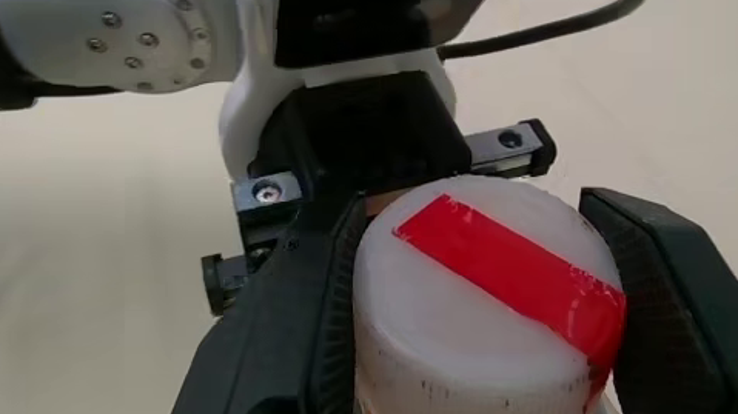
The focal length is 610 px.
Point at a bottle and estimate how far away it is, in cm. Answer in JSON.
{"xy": [490, 302], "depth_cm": 7.9}
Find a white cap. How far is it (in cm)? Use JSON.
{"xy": [467, 382], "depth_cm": 7.1}
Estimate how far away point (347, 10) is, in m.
0.107
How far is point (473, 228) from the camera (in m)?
0.085
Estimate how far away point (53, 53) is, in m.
0.190
